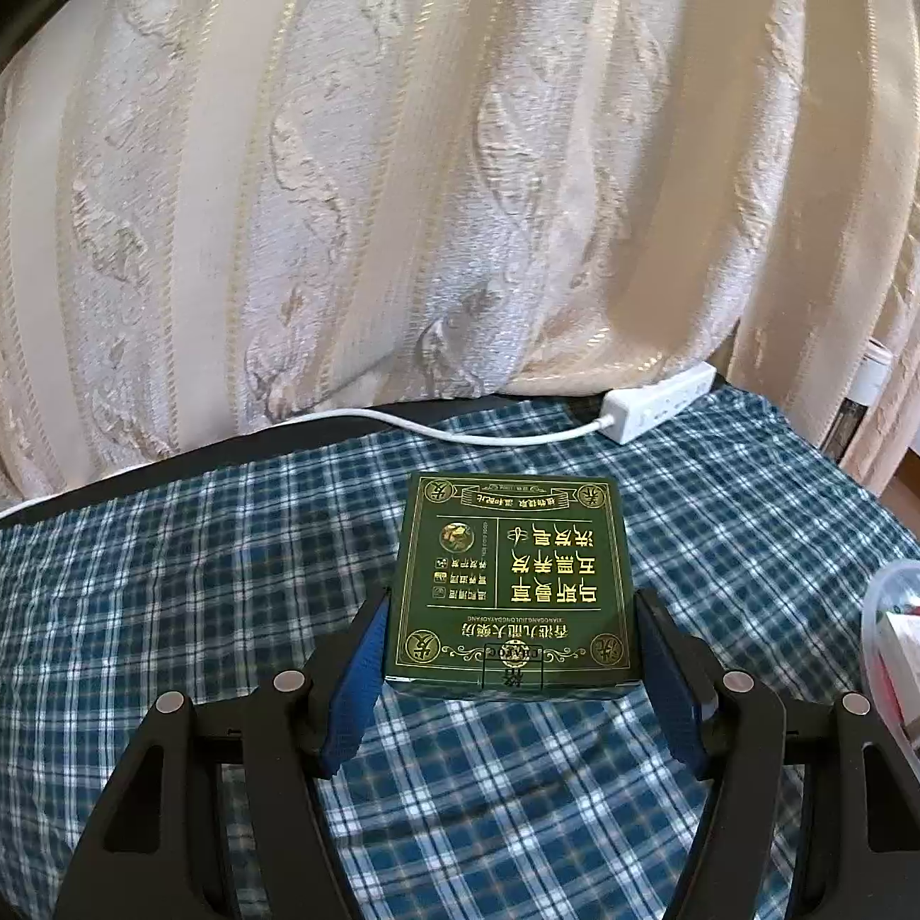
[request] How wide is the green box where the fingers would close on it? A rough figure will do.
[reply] about 64 millimetres
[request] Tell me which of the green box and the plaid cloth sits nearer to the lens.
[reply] the green box
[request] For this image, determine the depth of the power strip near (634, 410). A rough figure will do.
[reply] about 376 millimetres
